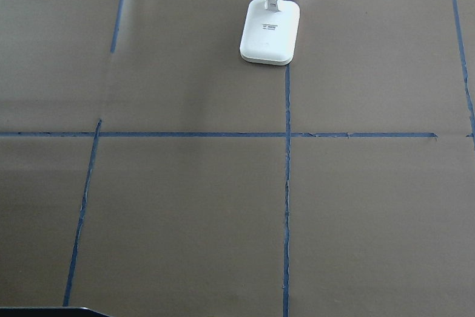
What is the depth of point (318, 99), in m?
0.931
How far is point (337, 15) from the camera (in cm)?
101.6
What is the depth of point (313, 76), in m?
0.947
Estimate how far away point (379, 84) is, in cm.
94.3
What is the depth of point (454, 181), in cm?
86.0
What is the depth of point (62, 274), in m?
0.790
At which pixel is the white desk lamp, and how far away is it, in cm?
(269, 36), 96.3 cm
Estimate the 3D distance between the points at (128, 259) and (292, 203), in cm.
32.9
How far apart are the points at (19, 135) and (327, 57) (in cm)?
68.3
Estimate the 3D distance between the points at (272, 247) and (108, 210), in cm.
33.1
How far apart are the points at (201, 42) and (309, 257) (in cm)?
55.7
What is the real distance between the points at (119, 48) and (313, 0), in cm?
47.0
